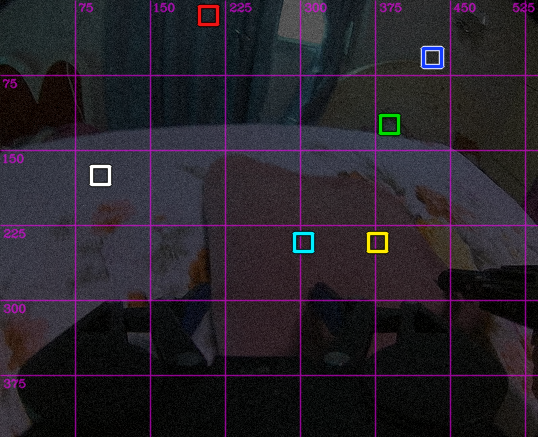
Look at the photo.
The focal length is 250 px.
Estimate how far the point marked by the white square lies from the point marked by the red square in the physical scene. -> 102.7 cm
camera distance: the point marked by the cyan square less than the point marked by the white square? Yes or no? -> Yes
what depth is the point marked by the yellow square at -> 22.7 cm
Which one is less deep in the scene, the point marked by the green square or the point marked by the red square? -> The point marked by the red square
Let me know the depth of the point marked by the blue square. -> 108.7 cm
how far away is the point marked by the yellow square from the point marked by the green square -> 139.6 cm
